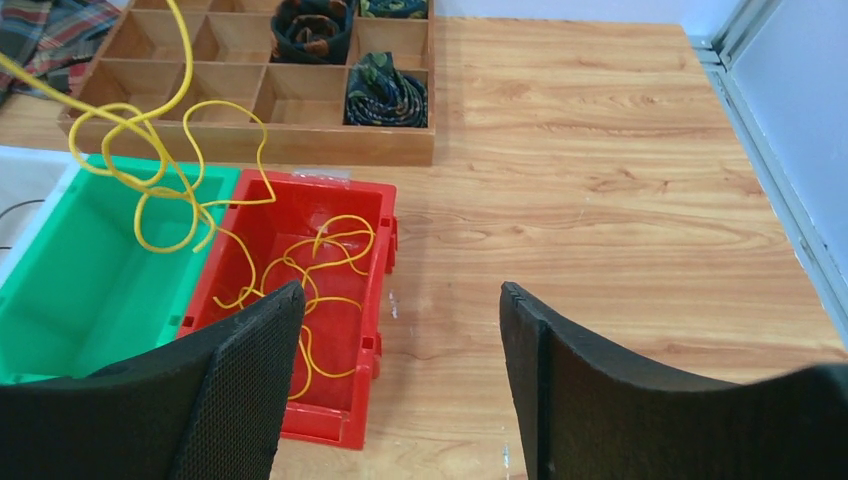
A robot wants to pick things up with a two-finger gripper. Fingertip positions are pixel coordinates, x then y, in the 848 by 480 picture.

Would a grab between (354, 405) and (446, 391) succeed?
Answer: No

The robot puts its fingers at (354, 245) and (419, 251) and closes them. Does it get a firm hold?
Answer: Yes

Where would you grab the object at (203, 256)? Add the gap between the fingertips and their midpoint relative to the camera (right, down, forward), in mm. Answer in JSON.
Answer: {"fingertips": [[344, 267], [423, 258]], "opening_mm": 60, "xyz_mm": [-27, 19, 326]}

